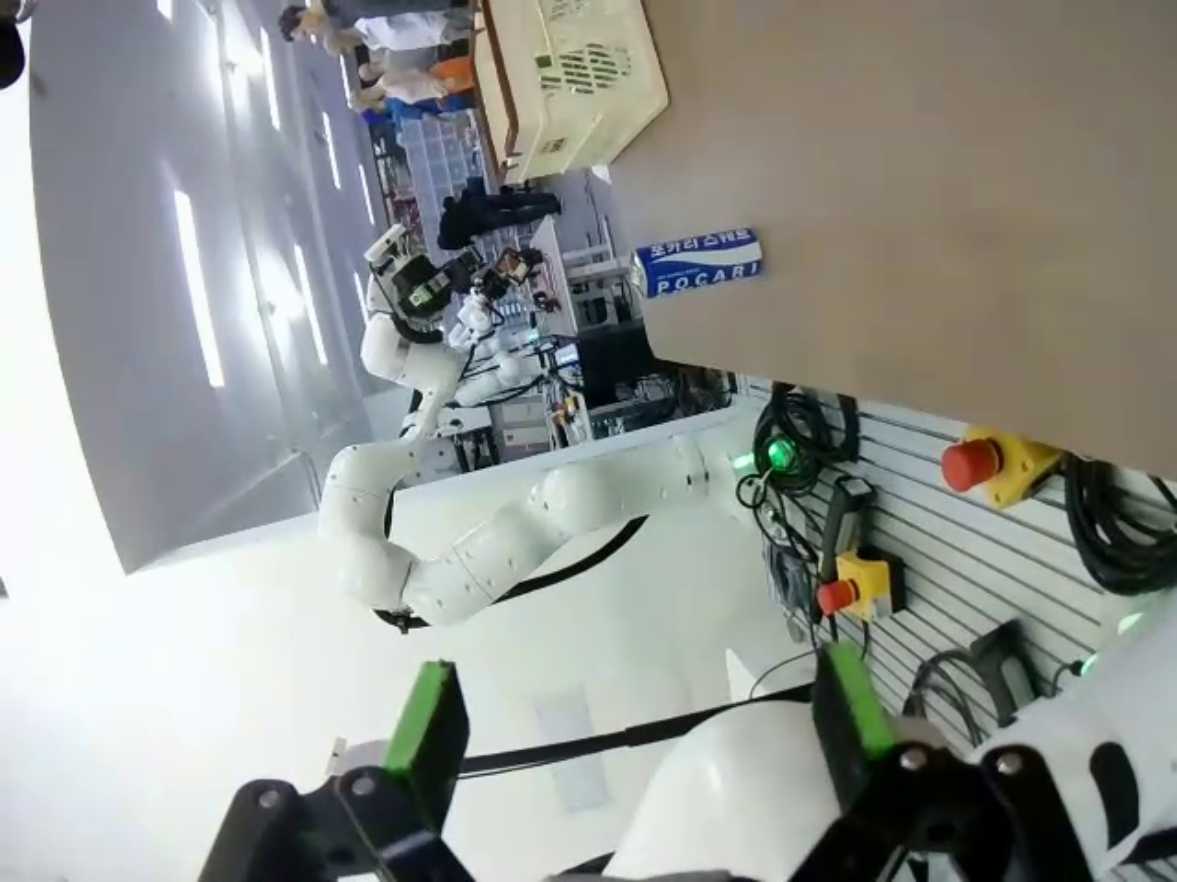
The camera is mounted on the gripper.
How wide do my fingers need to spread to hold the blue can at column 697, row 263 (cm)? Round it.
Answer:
5 centimetres
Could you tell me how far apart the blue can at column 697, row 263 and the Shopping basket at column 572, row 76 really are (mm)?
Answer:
318 millimetres
